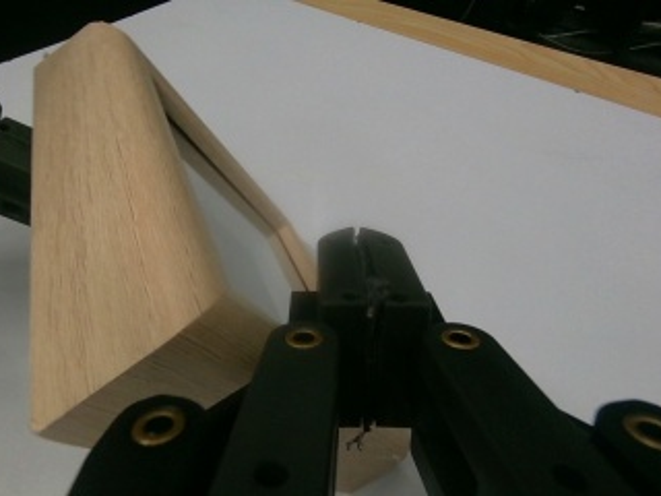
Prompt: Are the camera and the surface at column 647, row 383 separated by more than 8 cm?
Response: yes

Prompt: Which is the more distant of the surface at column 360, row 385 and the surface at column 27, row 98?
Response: surface at column 27, row 98

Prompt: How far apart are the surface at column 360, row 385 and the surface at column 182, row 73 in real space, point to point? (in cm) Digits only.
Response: 35.0

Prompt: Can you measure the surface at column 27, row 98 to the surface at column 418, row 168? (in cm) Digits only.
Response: 30.9

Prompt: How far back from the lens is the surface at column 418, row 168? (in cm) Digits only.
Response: 26.7

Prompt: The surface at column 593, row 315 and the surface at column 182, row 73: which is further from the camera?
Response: surface at column 182, row 73

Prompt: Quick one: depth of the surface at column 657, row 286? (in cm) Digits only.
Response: 20.5

